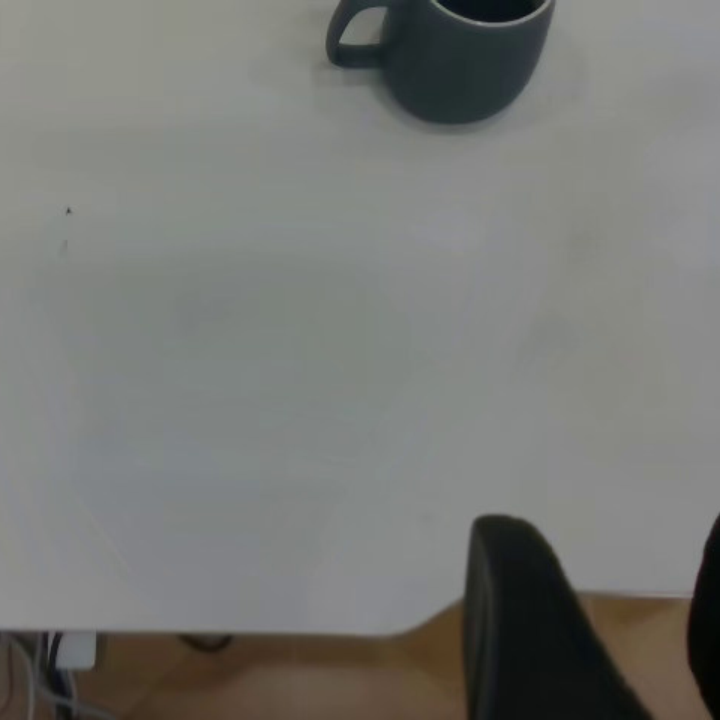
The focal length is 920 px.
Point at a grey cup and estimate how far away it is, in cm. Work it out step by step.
Pixel: (464, 60)
Edges: (333, 63), (537, 63)
Apparent span = 537 - 333 = 204 px
True span ≈ 12.0 cm
Depth = focal length · true span / apparent span = 920 · 12.0 / 204 = 54.1 cm
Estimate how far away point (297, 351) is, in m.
0.509
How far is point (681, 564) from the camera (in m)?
0.479
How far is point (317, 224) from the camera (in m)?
0.534
